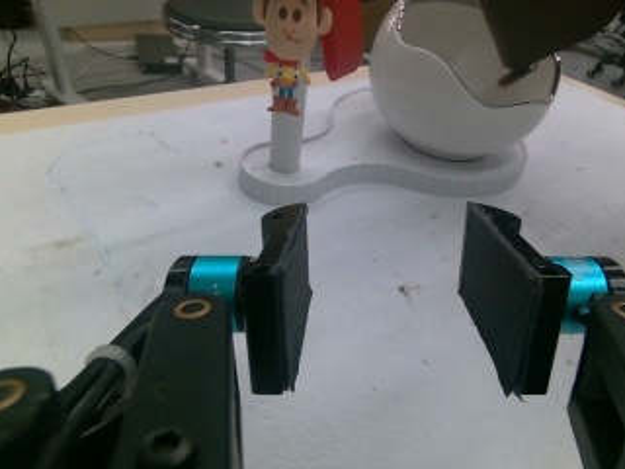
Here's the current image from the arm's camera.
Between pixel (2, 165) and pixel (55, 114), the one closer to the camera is pixel (2, 165).
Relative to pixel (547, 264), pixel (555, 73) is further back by 8.2 in.
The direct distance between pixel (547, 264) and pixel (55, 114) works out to 14.8 in.
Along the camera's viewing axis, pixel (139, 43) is 81.9 in out.
